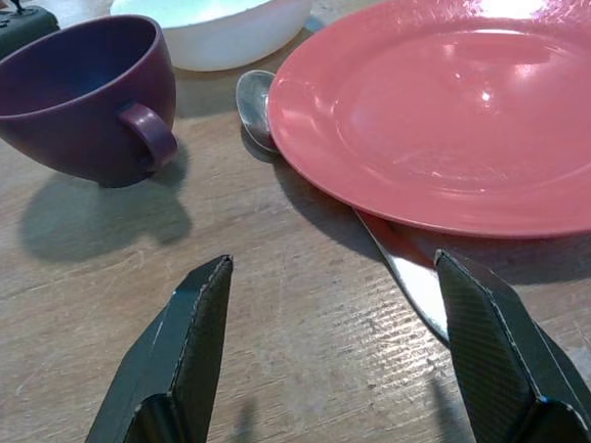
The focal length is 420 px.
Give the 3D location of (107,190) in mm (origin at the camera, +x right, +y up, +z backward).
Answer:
(-109, 18, -240)

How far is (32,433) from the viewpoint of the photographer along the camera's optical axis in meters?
0.154

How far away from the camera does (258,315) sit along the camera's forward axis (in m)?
0.164

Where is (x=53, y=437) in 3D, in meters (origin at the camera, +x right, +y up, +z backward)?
(-0.086, -0.077, -0.151)

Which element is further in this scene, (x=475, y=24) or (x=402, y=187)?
(x=475, y=24)

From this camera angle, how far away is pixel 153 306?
17.9 centimetres

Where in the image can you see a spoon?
(257, 106)

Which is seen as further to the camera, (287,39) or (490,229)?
(287,39)

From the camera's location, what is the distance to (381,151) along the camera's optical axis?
0.203 m

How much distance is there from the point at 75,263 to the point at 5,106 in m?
0.092

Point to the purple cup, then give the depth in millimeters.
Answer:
(78, 100), 175 millimeters

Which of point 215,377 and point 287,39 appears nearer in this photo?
point 215,377

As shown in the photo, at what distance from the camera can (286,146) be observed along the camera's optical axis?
7.95 inches

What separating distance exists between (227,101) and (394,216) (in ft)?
0.528

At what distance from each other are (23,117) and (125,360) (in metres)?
0.149

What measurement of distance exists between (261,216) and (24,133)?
111 mm

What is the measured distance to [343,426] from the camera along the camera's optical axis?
0.131 metres

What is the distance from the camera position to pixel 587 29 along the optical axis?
0.229 metres

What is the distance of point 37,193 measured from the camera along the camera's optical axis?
254 mm
